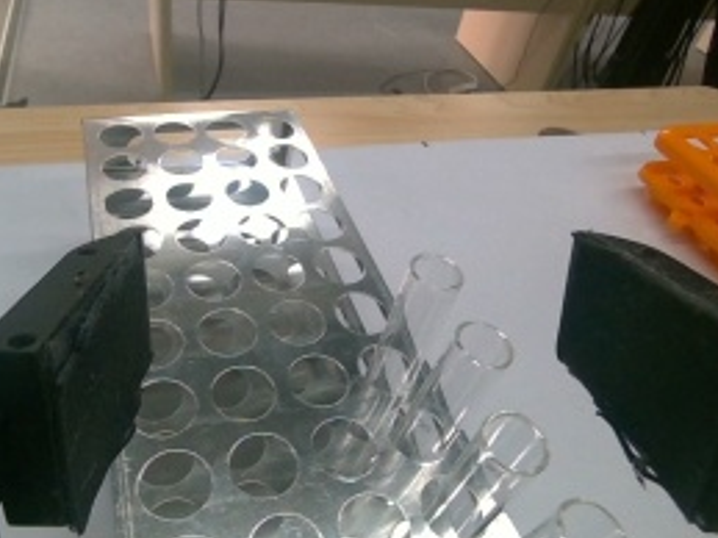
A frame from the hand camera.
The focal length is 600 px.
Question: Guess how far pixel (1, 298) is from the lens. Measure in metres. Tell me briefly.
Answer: The camera is separated from pixel (1, 298) by 0.269 m.

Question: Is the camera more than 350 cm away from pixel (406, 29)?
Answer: no

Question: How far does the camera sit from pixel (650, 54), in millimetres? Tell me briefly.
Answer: Pixel (650, 54) has a depth from the camera of 1435 mm.

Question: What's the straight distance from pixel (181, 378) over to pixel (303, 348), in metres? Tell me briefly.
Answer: Between pixel (181, 378) and pixel (303, 348), the distance is 0.039 m.

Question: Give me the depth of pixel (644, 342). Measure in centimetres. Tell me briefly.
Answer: The distance between the lens and pixel (644, 342) is 8.7 cm.

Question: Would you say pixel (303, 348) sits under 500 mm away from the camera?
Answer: yes

